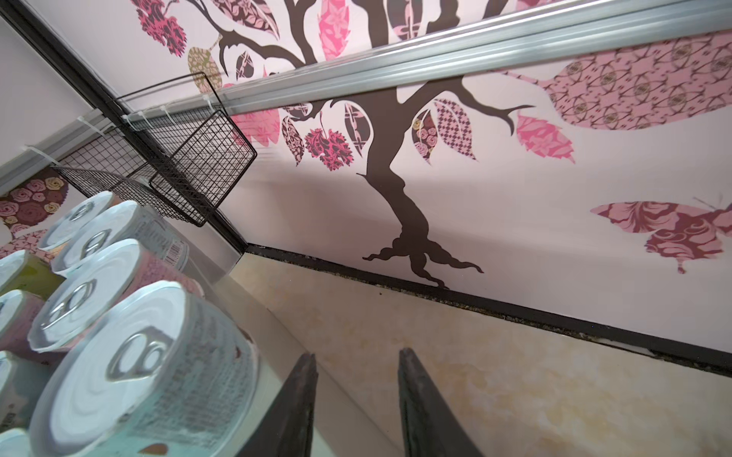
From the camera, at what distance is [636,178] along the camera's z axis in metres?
0.272

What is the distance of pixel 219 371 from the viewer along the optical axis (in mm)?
135

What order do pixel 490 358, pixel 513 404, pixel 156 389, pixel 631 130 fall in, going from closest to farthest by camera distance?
pixel 156 389 < pixel 631 130 < pixel 513 404 < pixel 490 358

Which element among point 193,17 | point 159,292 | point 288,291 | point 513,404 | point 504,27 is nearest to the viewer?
point 159,292

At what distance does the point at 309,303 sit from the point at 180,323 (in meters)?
0.502

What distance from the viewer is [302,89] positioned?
1.014ft

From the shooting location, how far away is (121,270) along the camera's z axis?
0.171 meters

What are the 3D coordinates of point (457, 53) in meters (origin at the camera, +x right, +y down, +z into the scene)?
(0.089, -0.133, 0.223)

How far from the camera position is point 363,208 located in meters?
0.492

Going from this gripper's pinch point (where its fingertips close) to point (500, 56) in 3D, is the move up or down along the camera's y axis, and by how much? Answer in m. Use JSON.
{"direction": "up", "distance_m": 0.172}

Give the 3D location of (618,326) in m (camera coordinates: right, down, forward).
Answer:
(0.426, 0.167, 0.414)

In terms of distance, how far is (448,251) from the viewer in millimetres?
481

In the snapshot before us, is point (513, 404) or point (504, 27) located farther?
point (513, 404)

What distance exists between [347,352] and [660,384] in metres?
0.453

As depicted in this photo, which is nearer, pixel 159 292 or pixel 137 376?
pixel 137 376

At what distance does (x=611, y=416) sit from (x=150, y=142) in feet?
3.097

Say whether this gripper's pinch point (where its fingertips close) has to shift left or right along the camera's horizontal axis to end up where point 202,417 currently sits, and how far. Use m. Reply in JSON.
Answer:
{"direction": "left", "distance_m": 0.074}

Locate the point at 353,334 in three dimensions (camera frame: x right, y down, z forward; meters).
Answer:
(-0.004, 0.224, 0.522)

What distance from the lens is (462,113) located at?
11.61 inches

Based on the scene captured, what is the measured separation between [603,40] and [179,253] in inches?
15.10

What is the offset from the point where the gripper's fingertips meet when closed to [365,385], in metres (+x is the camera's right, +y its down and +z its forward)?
(0.019, 0.230, 0.359)

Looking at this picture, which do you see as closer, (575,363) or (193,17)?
(193,17)

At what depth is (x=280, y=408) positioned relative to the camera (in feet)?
0.218

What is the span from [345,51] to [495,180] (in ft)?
0.791

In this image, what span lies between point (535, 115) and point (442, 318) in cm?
35.5

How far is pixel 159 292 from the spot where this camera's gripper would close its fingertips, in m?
0.119

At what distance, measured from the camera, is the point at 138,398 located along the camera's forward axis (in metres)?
0.103
